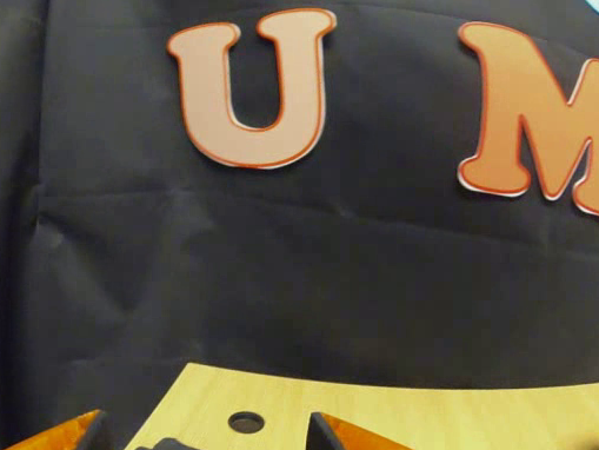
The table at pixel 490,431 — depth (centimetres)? 48.6 cm
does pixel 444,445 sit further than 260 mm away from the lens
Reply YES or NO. YES
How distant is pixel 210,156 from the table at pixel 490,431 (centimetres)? 75.9 cm
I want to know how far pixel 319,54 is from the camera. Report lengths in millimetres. 599 mm
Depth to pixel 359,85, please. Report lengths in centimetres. 59.4 cm
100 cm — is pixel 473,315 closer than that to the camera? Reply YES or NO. YES
